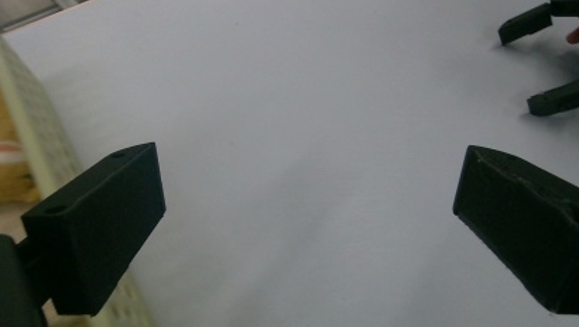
What's the depth to the surface at (497, 116) (centimetres)? Return JSON.
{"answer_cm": 26.6}
What's the depth to the surface at (387, 292) (centimetres)? Return JSON.
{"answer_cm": 18.6}
Next: the surface at (367, 271) or the surface at (333, 159), which is closer to the camera? Return JSON.
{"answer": "surface at (367, 271)"}
Are the camera and the surface at (249, 61) separated by more than 50 centimeters? Return JSON.
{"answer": false}
Please compare the surface at (14, 203) and the surface at (102, 233) and say which is nearer to the camera. Return JSON.
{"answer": "surface at (102, 233)"}
How far is the surface at (249, 61) to the surface at (497, 116) (centimetres)? Return JSON.
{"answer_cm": 22.7}
